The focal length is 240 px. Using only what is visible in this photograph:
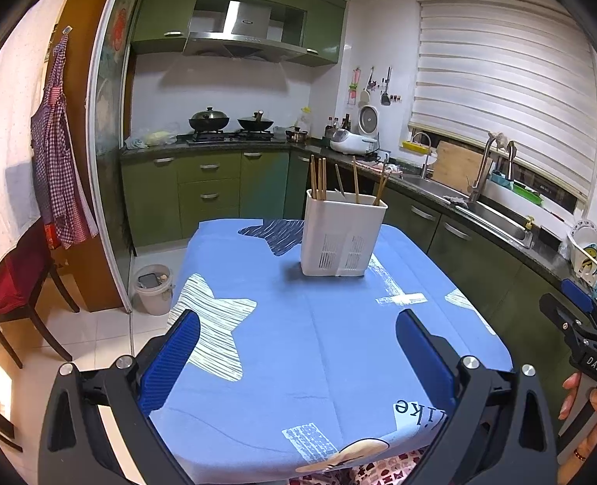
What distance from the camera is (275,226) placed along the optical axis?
63.8 centimetres

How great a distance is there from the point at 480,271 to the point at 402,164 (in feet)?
3.365

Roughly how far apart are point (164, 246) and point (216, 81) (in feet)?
4.825

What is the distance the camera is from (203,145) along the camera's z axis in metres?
1.439

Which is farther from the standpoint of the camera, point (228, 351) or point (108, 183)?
point (108, 183)

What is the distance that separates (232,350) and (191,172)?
149.2cm

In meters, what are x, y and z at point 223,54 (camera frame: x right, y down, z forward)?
(-0.629, -1.597, 1.493)

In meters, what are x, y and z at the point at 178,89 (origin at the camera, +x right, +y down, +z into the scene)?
(-1.005, -1.289, 1.522)

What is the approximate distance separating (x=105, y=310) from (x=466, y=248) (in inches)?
73.98

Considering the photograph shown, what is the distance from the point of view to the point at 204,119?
1467 mm

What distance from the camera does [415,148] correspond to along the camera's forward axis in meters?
1.428

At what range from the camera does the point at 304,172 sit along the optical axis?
1.682 metres

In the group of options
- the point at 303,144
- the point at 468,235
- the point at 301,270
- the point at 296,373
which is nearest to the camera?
the point at 296,373

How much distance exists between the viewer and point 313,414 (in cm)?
22.6

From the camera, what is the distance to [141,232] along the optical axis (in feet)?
4.889

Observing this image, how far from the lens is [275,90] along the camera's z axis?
1.960 metres

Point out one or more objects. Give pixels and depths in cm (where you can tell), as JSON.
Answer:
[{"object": "dark wooden chair", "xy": [19, 286]}, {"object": "white plastic utensil holder", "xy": [343, 236], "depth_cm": 42.6}, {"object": "blue cloth", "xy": [299, 341], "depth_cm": 32.4}, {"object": "bin", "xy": [154, 283], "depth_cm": 113.8}]

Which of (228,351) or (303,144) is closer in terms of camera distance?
(228,351)
